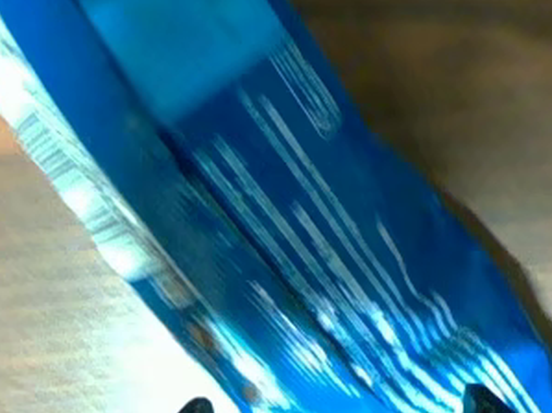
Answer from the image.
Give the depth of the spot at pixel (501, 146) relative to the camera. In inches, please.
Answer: That's 4.5 inches.
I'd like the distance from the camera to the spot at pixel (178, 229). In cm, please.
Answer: Somewhere near 9.7 centimeters.
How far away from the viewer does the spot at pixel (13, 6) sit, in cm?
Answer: Depth: 8.7 centimeters.
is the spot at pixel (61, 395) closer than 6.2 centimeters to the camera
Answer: no
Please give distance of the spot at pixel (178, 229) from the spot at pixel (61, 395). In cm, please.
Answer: About 6.5 centimeters.
